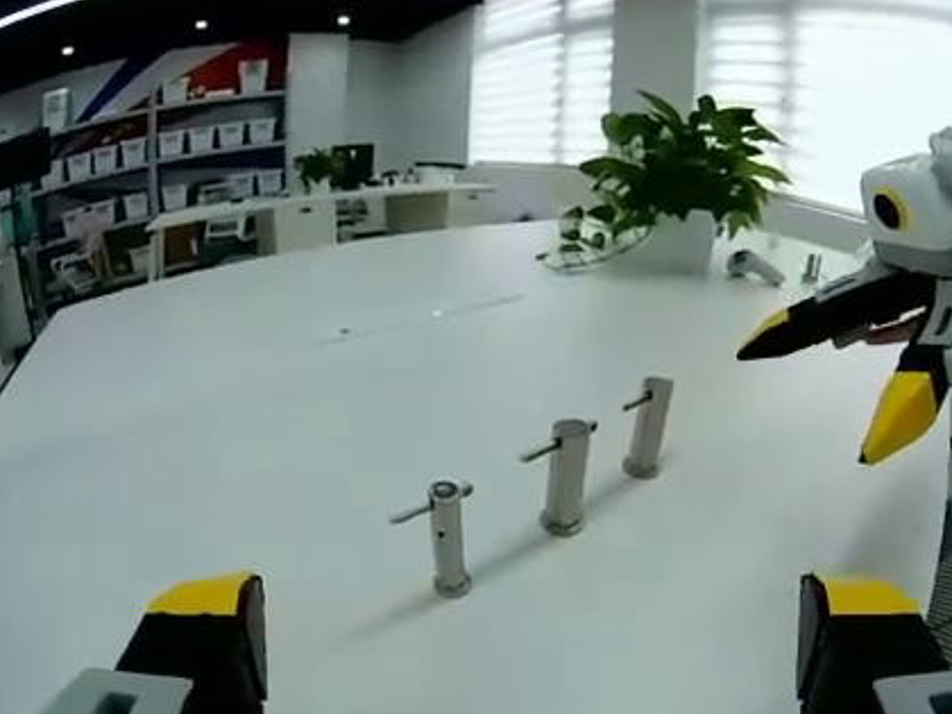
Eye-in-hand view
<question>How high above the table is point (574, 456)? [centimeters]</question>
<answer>5.2cm</answer>
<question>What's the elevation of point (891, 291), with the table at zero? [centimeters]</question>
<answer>14.8cm</answer>
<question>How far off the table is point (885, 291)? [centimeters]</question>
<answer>14.7cm</answer>
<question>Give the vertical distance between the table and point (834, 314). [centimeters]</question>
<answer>12.9cm</answer>
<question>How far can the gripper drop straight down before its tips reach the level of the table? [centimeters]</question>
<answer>8.9cm</answer>
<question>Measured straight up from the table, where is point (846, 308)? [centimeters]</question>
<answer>13.3cm</answer>
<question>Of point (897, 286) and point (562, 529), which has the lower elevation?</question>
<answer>point (562, 529)</answer>
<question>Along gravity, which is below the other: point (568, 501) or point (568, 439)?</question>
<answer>point (568, 501)</answer>
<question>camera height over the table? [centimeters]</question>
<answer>19.1cm</answer>
